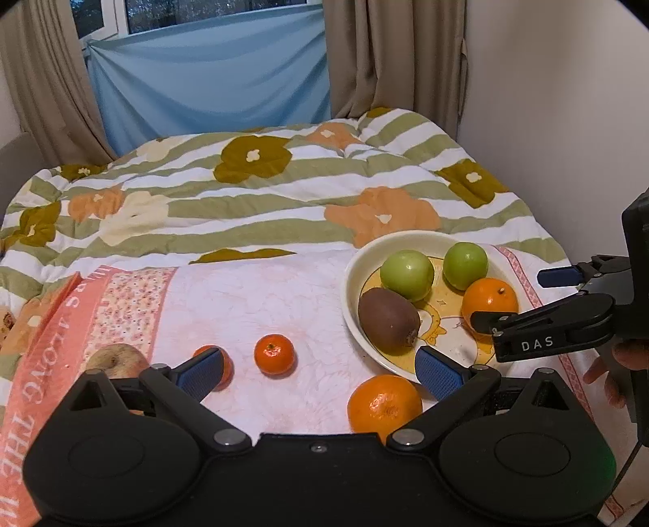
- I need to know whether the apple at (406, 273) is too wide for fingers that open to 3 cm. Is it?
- Yes.
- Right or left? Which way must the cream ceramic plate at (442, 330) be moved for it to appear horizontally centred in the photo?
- Left.
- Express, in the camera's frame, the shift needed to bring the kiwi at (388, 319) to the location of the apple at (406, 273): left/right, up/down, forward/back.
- Right 2.3 cm, up 4.1 cm, forward 2.4 cm.
